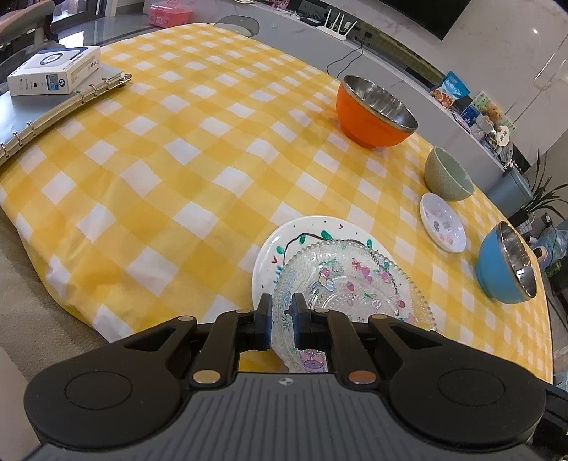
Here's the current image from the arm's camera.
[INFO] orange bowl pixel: (373, 114)
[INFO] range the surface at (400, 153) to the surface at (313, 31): 54 inches
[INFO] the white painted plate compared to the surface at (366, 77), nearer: the white painted plate
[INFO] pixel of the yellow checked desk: (160, 177)
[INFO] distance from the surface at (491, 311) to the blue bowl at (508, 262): 4 inches
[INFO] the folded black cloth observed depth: no folded black cloth in view
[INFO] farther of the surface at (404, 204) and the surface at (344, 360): the surface at (404, 204)
